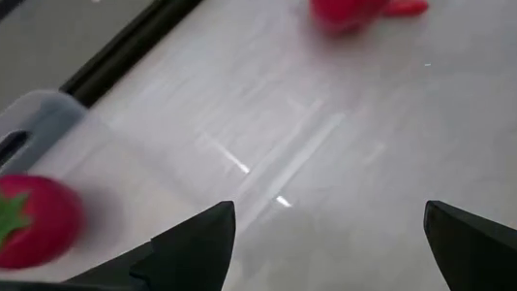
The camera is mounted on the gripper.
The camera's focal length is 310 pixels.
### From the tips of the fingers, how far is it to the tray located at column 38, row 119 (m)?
The gap is 0.231 meters.

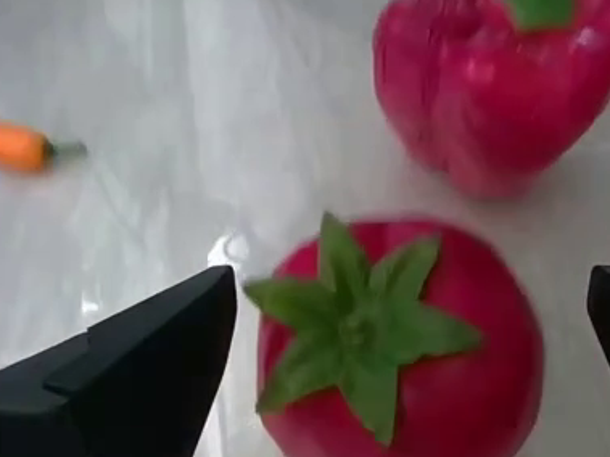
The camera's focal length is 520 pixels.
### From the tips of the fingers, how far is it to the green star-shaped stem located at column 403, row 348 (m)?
The gap is 0.015 meters.

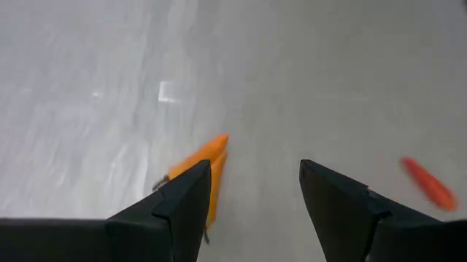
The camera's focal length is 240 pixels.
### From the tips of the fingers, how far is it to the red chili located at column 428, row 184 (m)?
The gap is 0.191 meters.

